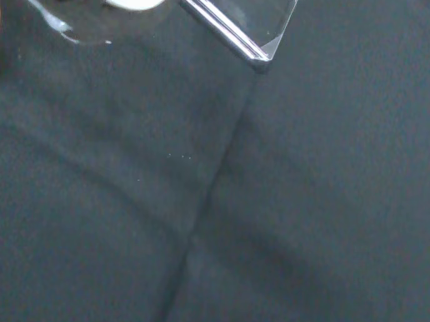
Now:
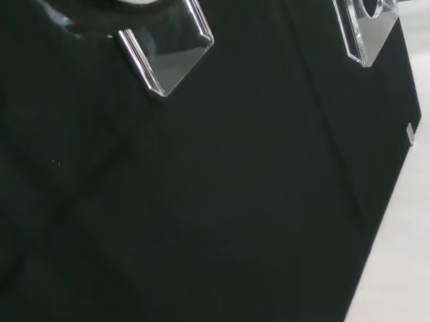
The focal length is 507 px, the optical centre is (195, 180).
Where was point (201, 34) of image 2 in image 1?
out of view
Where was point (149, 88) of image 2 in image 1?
[252, 58]
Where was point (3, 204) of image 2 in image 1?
[150, 209]
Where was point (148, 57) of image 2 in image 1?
[240, 27]
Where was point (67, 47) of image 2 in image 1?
[160, 43]
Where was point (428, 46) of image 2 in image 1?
out of view
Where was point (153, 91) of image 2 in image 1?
[257, 59]
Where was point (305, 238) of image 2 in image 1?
out of view
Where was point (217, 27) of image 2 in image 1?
out of view
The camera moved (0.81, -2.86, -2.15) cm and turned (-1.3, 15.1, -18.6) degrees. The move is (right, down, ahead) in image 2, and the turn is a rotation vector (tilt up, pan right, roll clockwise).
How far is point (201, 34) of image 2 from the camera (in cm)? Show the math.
Same point in image 1: out of view, so can't triangulate
Depth ~ 48.9 cm
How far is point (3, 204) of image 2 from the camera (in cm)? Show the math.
Same point in image 1: (150, 209)
Lens distortion: small
Without the rotation = (150, 209) rotated by (1.3, -15.1, 18.6) degrees = (6, 160)
Disparity in y = 160 - 204 = -44 px
Pixels from centre = 160 - 180 = -20 px
Depth = (focal length * move down - pixels from centre * move ahead) / disparity = (507 * (-2.86) - (-20) * (-2.15)) / (-44) = (-1450.02 - 43) / (-44) = -1493.02 / (-44) = 33.9 cm
